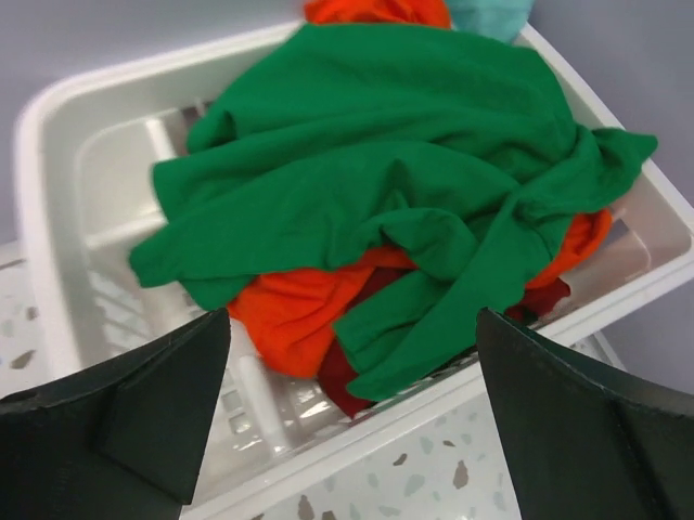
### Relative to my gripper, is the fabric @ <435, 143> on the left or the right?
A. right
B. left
A

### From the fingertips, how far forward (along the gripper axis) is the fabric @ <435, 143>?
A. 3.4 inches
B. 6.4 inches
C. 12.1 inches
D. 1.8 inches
B

